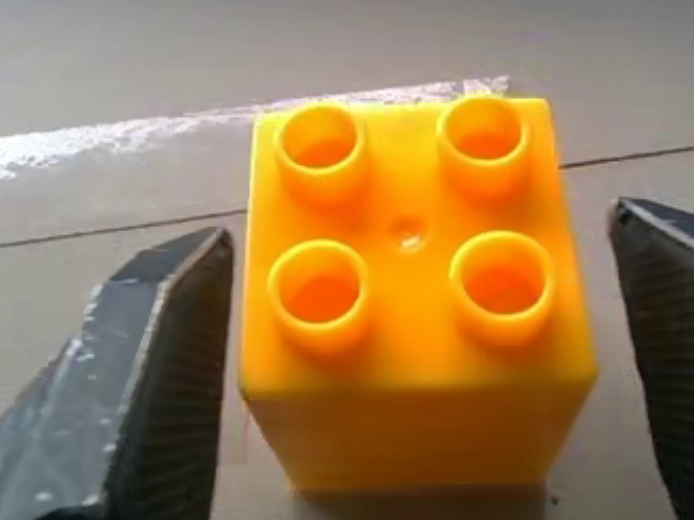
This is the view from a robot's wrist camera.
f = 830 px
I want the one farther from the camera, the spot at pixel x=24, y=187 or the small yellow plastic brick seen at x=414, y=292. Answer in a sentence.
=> The spot at pixel x=24, y=187 is further.
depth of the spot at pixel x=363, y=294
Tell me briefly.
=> Approximately 79 mm.
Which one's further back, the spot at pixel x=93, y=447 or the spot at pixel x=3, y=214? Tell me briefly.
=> Looks like the spot at pixel x=3, y=214.
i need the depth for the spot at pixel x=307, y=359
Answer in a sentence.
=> The camera is 79 mm from the spot at pixel x=307, y=359.
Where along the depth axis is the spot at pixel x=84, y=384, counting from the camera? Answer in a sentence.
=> I'd say 72 mm.
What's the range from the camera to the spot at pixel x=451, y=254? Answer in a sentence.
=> It's about 85 mm away.
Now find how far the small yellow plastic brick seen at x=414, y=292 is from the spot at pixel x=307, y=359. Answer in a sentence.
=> They're about 13 mm apart.
